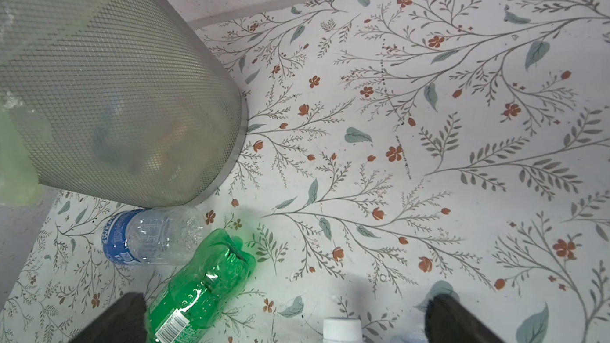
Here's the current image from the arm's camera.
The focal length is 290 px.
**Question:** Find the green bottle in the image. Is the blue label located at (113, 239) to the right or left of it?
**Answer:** left

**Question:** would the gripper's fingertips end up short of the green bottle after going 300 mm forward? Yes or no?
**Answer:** No

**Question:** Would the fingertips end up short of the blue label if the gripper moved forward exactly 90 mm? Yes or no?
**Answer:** Yes

